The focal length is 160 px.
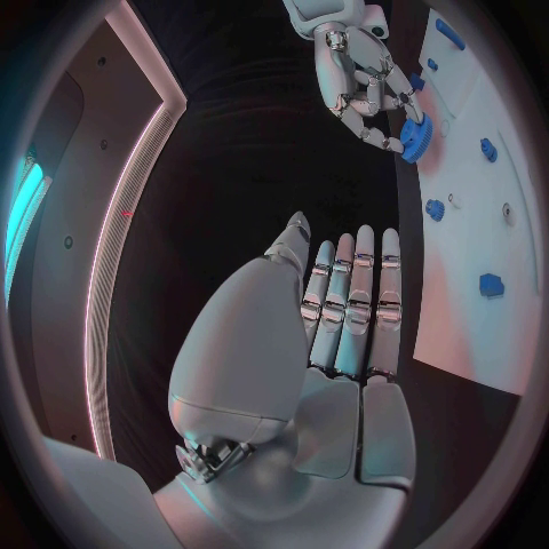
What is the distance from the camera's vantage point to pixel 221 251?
0.650 metres

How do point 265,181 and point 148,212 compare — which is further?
point 148,212

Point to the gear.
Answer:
(414, 134)

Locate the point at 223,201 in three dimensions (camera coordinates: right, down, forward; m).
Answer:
(-0.252, -0.275, 0.679)

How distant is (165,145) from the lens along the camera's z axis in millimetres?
904

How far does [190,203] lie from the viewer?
2.393 feet

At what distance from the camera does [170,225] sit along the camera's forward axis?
74.6cm

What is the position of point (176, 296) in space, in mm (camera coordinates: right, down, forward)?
(-503, 86, 685)

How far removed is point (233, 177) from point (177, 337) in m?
0.688

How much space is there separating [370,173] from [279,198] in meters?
0.393

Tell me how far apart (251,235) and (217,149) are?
509mm

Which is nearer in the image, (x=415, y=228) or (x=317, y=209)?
(x=415, y=228)

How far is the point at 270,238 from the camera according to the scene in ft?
1.987

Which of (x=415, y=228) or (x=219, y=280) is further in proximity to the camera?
(x=219, y=280)

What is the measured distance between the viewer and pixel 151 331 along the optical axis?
70.8cm

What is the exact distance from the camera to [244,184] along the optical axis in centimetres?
66.4

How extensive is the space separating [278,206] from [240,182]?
0.729 feet

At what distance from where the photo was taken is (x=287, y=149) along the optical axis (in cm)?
63.7
